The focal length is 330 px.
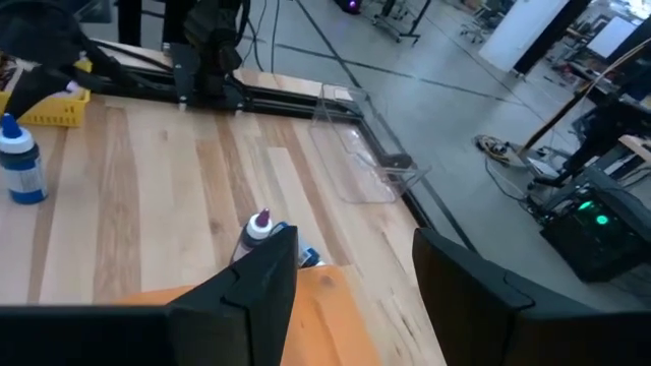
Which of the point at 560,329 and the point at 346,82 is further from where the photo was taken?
the point at 346,82

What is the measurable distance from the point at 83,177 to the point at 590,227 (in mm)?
3029

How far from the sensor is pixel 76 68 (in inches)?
15.29

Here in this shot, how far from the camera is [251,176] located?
0.573 m

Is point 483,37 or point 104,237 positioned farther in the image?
point 483,37

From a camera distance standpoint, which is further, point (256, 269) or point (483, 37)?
point (483, 37)

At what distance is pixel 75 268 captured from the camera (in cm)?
36.3

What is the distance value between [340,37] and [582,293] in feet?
11.796

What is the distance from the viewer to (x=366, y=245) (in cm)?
56.9

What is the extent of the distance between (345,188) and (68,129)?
0.461 m

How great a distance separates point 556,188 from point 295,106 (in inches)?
133.27

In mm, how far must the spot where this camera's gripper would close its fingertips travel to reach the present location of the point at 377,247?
483

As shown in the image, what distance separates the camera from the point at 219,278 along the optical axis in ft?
0.232

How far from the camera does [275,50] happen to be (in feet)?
10.216

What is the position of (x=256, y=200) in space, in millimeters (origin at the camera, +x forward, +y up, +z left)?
(539, -26, 113)

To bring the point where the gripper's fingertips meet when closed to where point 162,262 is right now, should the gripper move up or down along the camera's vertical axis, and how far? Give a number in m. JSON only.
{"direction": "down", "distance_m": 0.078}

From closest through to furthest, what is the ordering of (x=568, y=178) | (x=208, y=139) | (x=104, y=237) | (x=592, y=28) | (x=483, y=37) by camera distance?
(x=104, y=237) → (x=208, y=139) → (x=568, y=178) → (x=592, y=28) → (x=483, y=37)

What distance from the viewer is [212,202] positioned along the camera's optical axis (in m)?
0.500

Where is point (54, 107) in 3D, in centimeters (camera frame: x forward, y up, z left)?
(45.5, 10.8, 37.9)

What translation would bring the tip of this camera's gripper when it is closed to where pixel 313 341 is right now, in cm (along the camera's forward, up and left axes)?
(30.7, -18.0, 2.6)

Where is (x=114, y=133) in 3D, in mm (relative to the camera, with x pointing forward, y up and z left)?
(516, 81, 333)

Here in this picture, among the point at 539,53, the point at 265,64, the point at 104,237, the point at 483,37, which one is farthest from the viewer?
the point at 483,37

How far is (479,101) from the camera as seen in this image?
4518mm

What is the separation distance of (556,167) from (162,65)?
3.978 m

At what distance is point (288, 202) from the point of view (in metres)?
0.564

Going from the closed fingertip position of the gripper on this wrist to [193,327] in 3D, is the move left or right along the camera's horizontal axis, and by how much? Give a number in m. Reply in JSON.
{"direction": "left", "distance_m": 0.027}

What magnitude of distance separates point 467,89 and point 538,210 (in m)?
2.447
